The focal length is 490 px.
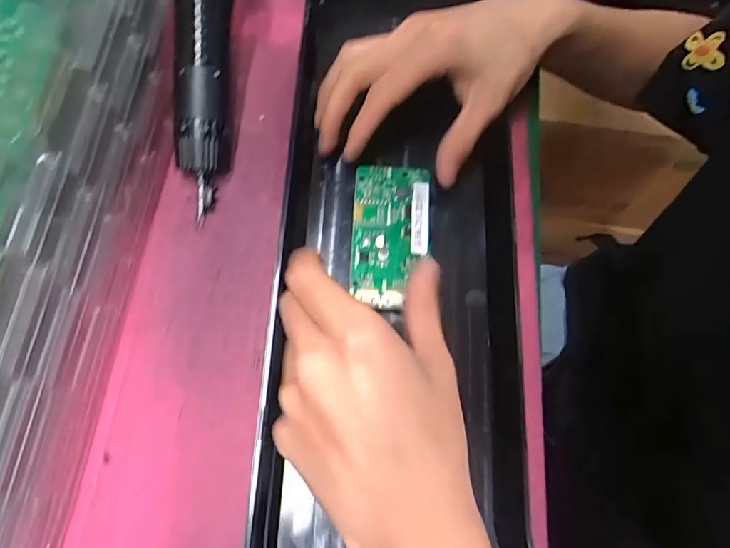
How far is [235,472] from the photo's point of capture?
0.874 feet

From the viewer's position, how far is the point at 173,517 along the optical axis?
0.262 m

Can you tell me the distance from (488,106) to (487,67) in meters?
0.022

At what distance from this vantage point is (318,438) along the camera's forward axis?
19.8 centimetres

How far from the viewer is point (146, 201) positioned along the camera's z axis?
0.313m

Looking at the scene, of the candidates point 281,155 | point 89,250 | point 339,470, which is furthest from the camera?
point 281,155

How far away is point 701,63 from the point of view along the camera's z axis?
13.34 inches

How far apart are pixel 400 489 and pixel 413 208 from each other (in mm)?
178

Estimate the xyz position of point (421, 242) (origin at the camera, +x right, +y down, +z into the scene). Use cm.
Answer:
(3.5, -1.9, 30.6)

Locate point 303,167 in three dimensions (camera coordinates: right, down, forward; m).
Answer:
(-0.047, -0.081, 0.375)

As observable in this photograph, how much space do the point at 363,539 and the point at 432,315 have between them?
102 mm

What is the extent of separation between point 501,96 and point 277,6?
0.618 feet

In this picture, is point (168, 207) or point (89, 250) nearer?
point (89, 250)

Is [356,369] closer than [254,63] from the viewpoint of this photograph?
Yes

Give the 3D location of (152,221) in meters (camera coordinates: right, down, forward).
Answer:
(-0.137, -0.034, 0.316)

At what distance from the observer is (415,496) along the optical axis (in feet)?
0.605

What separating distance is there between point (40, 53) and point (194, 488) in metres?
0.246

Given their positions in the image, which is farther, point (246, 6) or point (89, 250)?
point (246, 6)

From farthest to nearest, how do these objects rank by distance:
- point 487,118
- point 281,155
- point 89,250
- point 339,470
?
point 281,155
point 487,118
point 89,250
point 339,470

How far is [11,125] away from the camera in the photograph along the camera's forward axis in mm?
245

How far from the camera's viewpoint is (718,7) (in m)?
0.639

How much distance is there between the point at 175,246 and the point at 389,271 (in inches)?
5.42

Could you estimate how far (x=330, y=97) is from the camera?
0.310 m
